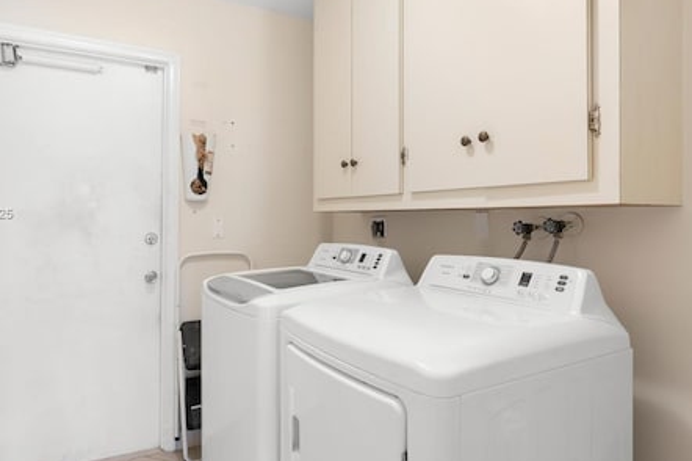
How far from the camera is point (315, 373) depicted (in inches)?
44.6

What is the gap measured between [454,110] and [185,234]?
151 cm

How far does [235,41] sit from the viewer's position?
2.42 metres

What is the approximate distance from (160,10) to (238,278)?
151 centimetres

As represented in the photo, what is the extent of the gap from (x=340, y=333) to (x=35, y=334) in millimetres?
1704

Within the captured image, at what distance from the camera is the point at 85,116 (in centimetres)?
205

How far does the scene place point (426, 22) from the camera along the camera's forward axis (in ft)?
5.04

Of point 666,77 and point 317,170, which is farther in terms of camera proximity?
point 317,170

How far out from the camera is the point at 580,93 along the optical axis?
112cm

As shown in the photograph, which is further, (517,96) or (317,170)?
(317,170)

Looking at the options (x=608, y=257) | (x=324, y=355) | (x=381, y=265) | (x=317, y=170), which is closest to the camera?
(x=324, y=355)

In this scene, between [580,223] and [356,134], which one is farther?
[356,134]

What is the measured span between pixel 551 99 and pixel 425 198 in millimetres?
540

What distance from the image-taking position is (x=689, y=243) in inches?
50.4

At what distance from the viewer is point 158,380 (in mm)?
2256

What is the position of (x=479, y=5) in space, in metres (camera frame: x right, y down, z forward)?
(0.40, -0.68, 1.35)

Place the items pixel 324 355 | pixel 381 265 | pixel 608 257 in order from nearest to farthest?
pixel 324 355 → pixel 608 257 → pixel 381 265

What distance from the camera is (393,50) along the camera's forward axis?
1.69 m

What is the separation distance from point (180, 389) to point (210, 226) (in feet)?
2.74

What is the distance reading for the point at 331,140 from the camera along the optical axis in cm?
209

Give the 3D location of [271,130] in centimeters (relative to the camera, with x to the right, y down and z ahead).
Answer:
(-44, -58, 255)

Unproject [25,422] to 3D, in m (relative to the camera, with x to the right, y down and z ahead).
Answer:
(-1.48, 0.88, 1.97)

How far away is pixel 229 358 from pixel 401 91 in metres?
1.15
